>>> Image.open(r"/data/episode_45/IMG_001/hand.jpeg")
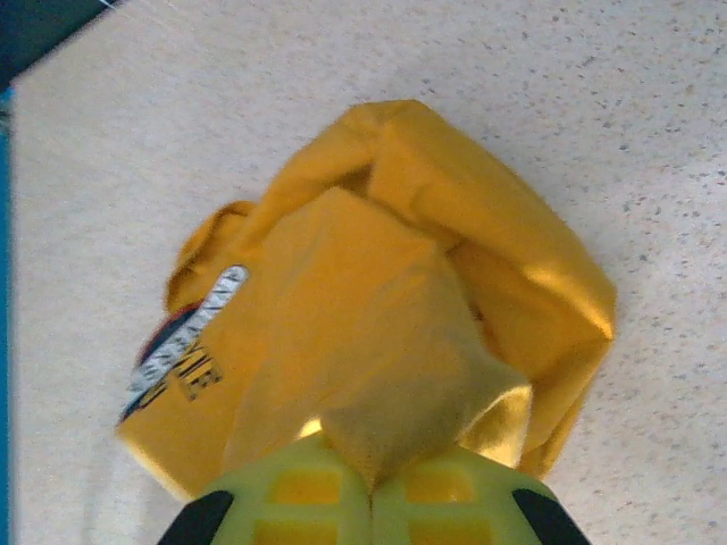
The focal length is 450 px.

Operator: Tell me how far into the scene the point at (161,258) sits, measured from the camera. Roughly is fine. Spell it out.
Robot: forty-five centimetres
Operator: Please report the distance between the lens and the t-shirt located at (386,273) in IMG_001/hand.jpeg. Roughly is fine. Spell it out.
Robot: twenty-two centimetres
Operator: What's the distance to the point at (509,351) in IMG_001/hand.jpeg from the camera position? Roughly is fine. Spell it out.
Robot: twenty-four centimetres
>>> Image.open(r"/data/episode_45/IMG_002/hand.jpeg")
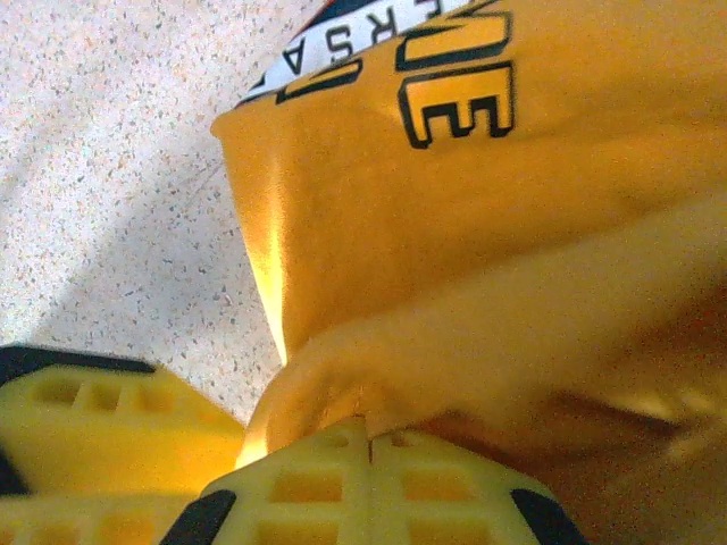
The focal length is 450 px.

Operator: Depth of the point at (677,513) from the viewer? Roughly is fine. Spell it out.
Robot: ten centimetres
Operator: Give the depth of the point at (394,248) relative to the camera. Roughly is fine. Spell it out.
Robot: twelve centimetres
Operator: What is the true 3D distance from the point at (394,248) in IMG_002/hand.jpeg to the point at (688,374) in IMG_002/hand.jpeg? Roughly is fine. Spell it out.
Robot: seven centimetres
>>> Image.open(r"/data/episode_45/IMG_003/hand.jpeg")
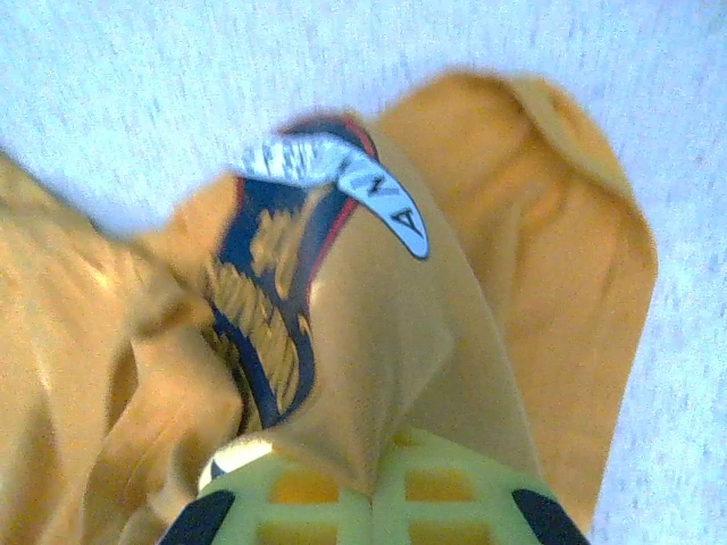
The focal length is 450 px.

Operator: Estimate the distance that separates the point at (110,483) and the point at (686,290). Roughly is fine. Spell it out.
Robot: thirty centimetres
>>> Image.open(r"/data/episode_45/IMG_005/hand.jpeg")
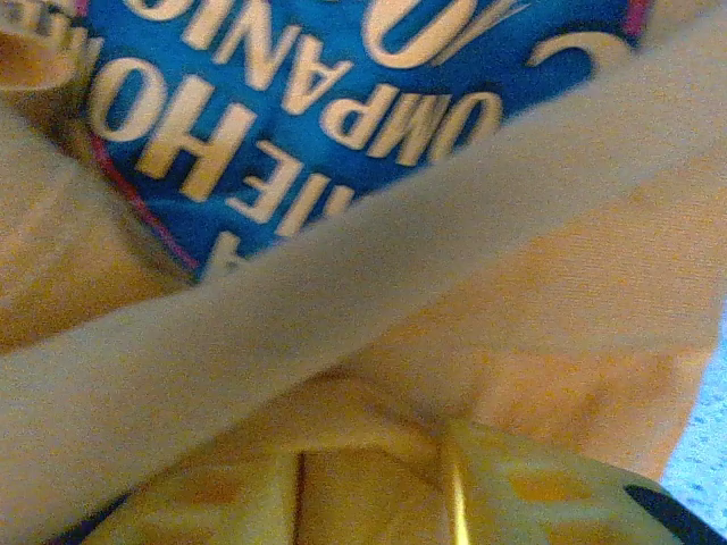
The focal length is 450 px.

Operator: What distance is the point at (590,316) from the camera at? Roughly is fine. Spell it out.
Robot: eleven centimetres
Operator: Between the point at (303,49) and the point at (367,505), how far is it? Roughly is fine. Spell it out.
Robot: eleven centimetres
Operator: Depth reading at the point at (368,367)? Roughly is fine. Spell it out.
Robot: ten centimetres
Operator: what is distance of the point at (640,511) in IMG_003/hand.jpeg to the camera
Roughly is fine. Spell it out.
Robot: twenty-one centimetres
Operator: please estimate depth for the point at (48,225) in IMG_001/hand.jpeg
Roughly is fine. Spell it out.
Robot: fifty-six centimetres
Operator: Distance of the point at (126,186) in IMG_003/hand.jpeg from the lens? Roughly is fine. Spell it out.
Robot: thirty centimetres
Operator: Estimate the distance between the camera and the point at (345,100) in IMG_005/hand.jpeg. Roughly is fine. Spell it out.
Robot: twelve centimetres
